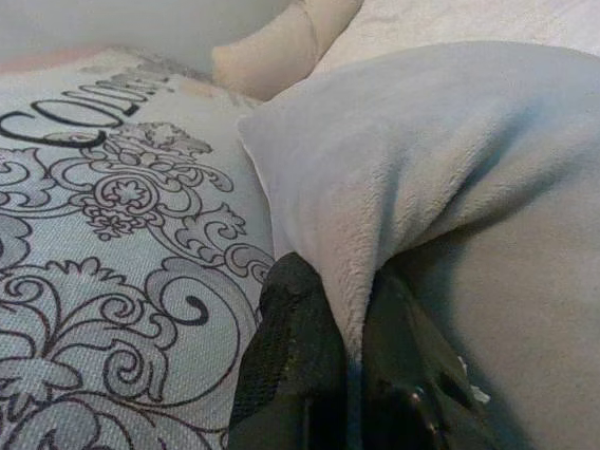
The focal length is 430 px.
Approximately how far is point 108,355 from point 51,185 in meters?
0.113

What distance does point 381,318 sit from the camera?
68 millimetres

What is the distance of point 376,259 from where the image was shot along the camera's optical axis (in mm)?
75

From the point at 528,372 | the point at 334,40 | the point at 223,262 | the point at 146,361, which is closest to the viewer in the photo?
the point at 528,372

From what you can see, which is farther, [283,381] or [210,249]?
[210,249]

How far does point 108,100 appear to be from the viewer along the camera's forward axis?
345 mm

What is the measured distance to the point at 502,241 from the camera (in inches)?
3.69

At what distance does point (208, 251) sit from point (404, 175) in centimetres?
12.6

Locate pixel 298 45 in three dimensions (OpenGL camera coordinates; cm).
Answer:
(-0.4, 36.8, -88.8)

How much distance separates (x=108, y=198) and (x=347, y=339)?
17.2cm

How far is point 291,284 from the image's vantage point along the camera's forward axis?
0.076m

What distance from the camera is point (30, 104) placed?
0.943ft

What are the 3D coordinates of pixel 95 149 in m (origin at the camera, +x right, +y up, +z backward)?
(-0.119, 0.044, -0.249)

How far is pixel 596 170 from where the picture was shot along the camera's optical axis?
0.094m

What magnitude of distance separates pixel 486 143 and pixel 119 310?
12.1 cm

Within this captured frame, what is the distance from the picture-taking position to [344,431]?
0.214 ft

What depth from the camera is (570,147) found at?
0.318 feet

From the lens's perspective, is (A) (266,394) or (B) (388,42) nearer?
(A) (266,394)

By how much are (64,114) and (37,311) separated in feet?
0.664

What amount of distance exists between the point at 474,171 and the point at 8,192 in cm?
18.8

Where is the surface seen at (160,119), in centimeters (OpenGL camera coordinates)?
(-10.9, 8.1, -33.4)

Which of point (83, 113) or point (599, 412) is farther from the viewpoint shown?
point (83, 113)

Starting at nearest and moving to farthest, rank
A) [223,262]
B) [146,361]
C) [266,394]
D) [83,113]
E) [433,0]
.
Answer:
[266,394] < [146,361] < [223,262] < [83,113] < [433,0]
